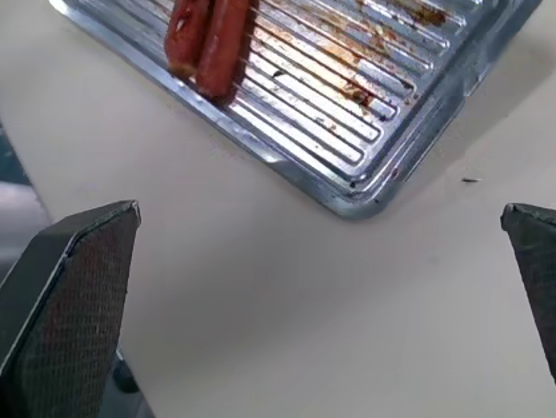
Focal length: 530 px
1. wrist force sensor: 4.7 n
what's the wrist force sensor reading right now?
the wrist force sensor reads 4.7 n.
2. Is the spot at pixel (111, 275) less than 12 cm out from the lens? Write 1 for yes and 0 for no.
1
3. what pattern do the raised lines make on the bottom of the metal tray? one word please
ridged
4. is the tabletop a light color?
yes, it's light
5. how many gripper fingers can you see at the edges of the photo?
there are two gripper fingers in view.
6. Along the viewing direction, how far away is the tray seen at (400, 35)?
26.1 cm
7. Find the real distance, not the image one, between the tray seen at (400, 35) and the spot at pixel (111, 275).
22.0 cm
